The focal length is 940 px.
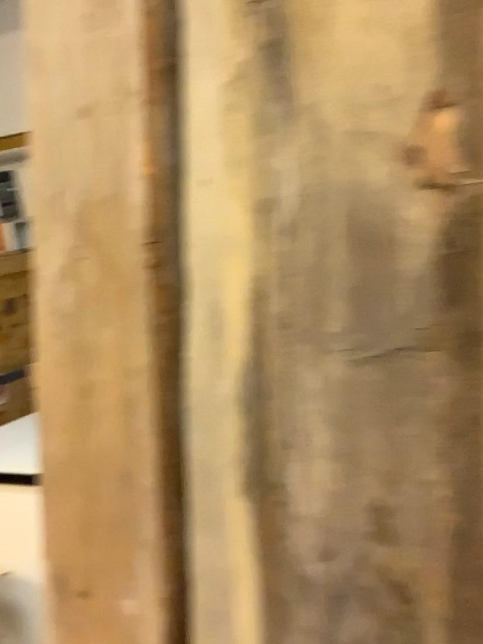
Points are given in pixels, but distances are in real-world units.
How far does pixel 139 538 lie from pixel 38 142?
0.39 m

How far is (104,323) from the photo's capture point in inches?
34.1

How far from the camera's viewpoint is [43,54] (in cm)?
91

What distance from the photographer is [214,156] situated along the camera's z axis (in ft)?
2.33

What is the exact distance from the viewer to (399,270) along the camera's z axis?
2.04 ft

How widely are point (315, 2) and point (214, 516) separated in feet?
1.28

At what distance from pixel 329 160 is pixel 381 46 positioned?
0.08 metres

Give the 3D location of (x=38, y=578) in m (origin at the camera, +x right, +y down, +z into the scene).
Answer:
(-0.21, 0.27, 1.00)

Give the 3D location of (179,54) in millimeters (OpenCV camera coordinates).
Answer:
(-50, -215, 747)

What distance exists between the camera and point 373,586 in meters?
0.64

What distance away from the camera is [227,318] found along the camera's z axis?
2.37 feet

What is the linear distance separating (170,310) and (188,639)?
0.27 metres

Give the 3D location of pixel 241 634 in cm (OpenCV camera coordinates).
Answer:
(0, 24, 74)

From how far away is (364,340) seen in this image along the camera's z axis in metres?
0.63

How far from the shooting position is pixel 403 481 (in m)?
0.63

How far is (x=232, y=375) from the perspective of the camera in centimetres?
72

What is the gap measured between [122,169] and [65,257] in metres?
0.11
